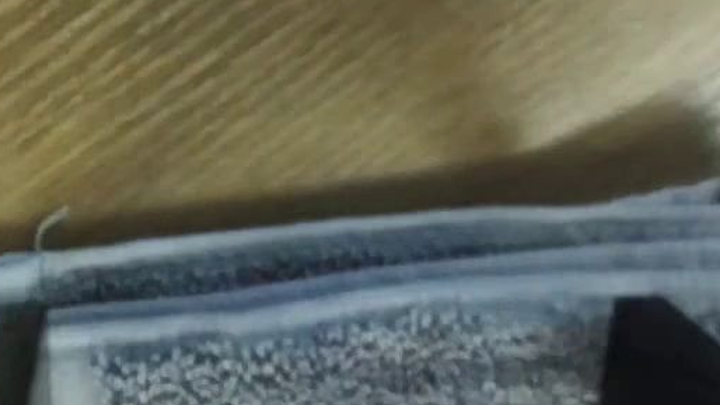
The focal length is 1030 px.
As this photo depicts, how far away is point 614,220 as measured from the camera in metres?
0.173

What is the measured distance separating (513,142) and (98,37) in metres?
0.068

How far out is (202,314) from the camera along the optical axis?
0.166m

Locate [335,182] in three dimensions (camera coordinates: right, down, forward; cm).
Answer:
(-0.4, -0.3, 17.1)

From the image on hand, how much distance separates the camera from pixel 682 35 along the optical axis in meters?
0.169

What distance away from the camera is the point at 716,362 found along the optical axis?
0.474ft

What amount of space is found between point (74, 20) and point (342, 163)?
0.049 metres

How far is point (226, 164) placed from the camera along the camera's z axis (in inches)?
6.54

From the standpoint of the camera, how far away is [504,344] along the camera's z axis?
17.1cm

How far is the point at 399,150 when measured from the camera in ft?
0.559

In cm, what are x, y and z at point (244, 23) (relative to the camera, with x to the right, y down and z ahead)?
(-1.8, -2.7, 15.5)

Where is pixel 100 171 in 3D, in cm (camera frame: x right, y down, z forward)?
(-4.2, -0.5, 16.3)

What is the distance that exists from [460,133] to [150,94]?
50 mm

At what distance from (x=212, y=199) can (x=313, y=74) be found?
0.027m

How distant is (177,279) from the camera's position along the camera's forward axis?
0.556ft

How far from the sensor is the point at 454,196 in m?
0.177

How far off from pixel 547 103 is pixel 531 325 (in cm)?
3.5

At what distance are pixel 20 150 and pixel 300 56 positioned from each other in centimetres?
4.7
